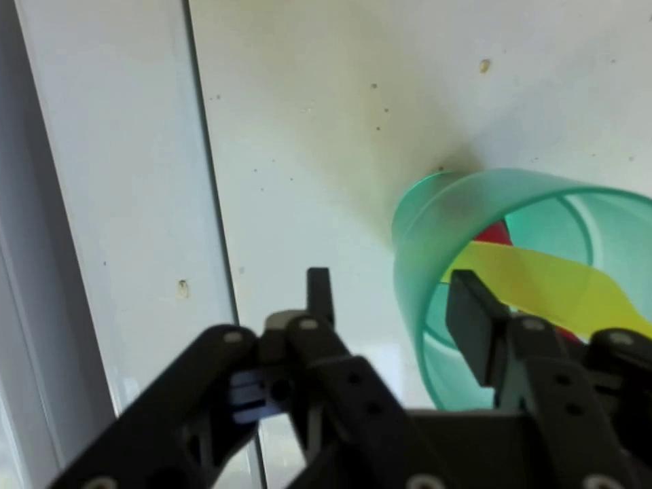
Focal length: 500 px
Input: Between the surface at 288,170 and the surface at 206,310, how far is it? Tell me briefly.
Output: Best guess: 9.7 centimeters.
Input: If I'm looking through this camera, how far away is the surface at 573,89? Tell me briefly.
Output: 26.5 centimeters.
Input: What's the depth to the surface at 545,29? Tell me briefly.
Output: Looks like 25.7 centimeters.
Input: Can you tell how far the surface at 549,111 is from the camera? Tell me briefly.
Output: I'd estimate 26.7 centimeters.
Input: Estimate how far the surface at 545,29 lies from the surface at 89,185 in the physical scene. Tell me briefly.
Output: About 25.3 centimeters, straight-line.
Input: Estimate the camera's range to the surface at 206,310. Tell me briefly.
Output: 29.3 centimeters.
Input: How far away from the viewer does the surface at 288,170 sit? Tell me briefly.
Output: That's 27.2 centimeters.
